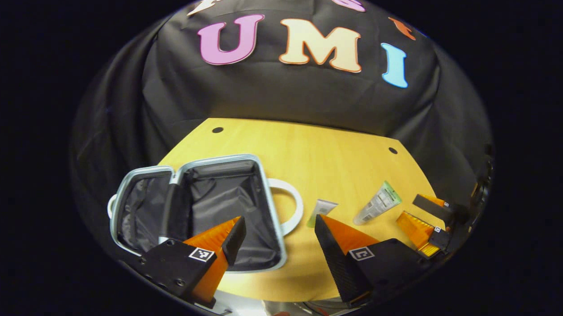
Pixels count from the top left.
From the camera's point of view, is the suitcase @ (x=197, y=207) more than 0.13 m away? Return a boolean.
true
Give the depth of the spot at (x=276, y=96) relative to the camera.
about 0.580 m
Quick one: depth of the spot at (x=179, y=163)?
about 0.428 m
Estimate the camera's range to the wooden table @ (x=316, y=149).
about 0.536 m
